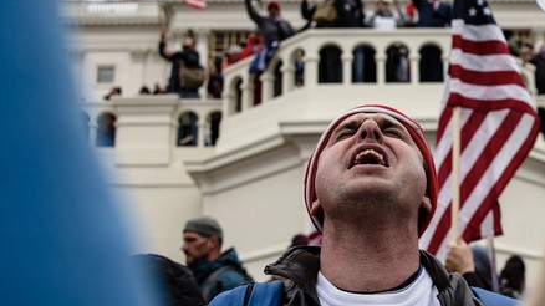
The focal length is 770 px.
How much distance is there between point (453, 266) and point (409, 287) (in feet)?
8.52

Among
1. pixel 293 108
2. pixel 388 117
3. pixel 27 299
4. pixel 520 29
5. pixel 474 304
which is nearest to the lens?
pixel 27 299

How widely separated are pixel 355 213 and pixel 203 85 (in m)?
15.1

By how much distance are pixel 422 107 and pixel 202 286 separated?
7063 millimetres

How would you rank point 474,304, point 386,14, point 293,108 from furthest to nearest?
point 386,14, point 293,108, point 474,304

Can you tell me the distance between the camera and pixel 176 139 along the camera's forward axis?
14217 millimetres

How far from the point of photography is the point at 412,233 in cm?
230

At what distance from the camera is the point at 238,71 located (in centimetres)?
1428

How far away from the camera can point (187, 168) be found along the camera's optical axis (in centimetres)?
1288

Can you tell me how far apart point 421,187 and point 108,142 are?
37.9 feet

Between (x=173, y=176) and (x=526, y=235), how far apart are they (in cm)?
609

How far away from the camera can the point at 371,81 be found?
40.4ft

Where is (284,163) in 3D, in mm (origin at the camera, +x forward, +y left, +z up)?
(11515, -189, -159)

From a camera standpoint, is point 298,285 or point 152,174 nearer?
point 298,285

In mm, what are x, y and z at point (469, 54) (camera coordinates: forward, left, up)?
(5691, -1491, 756)

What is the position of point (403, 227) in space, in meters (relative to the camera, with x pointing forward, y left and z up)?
(2.27, -0.39, -0.22)

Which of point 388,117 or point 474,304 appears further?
point 388,117

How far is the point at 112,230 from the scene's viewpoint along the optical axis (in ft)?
1.81

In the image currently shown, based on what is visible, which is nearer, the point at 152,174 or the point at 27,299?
the point at 27,299

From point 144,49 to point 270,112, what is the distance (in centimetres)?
3593

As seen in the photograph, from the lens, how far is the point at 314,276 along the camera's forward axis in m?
2.26

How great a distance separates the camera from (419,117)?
11.3 metres

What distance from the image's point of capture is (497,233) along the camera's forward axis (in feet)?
19.6
